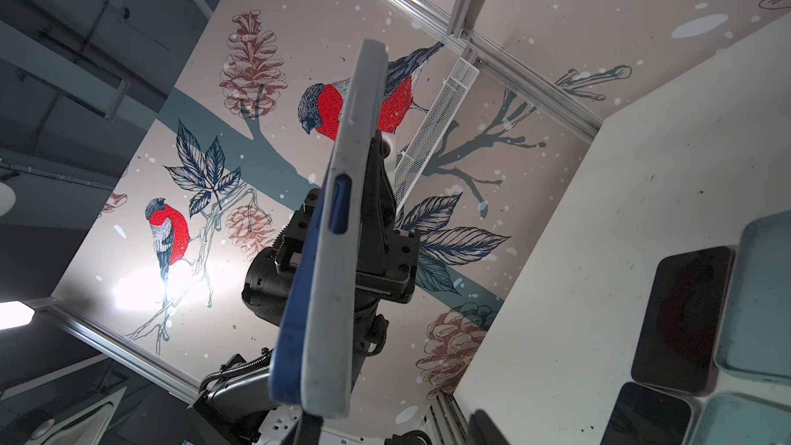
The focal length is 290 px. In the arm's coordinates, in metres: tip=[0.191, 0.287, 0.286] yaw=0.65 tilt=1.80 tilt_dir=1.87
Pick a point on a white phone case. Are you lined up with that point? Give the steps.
White phone case: pixel (334, 270)
Going straight down, the gripper lands: below the image
Gap right in the image ~ 0.031 m
Gap up in the image ~ -0.006 m, after correcting for the viewing angle (in raw pixels, the point is above the landing spot)
Image right, in the arm's axes = (cos(yaw), sin(yaw)) = (cos(0.65), sin(0.65)) = (0.796, 0.605)
Image up, in the arm's axes = (-sin(yaw), cos(yaw)) = (-0.605, 0.796)
Move = gap right * image right + gap up * image up = 0.031 * (0.796, 0.605) + (-0.006) * (-0.605, 0.796) = (0.028, 0.014) m
New position = tip + move = (0.191, 0.287) + (0.028, 0.014) = (0.219, 0.301) m
Length of the move = sqrt(0.028**2 + 0.014**2) = 0.031 m
Lined up (within 0.02 m)? 0.031 >= 0.02, so no
